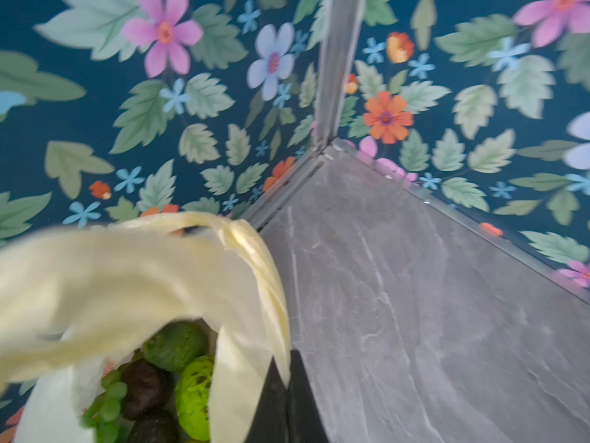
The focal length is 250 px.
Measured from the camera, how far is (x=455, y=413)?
1.020 feet

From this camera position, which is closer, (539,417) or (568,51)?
(568,51)

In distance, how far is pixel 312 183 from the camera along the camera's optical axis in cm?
47.4

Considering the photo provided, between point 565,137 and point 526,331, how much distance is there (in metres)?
0.248

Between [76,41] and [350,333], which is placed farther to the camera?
[350,333]

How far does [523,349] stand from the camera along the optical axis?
1.137ft

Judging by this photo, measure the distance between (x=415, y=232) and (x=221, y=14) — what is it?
395mm

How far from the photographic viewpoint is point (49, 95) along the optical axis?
0.187m

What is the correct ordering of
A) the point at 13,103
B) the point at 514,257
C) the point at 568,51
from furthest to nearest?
the point at 514,257 → the point at 568,51 → the point at 13,103

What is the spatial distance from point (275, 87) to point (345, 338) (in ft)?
1.170

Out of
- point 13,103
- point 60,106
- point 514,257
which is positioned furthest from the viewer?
point 514,257

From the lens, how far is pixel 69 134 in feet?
0.689

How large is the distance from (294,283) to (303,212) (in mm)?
122

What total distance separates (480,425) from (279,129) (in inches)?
18.84

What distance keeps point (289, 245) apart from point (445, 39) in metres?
0.334

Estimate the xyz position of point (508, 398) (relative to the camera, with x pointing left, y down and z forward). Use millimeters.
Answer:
(-273, 212, 320)

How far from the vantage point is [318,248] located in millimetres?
409

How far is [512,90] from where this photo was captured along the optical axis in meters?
0.305

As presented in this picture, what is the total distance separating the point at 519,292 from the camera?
1.259 ft

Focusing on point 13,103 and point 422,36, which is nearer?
point 13,103

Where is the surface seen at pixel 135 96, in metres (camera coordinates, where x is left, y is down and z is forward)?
(0.153, -0.111, 0.234)

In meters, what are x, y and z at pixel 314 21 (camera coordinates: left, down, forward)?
(-0.028, -0.267, 0.356)

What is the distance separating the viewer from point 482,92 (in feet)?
1.068
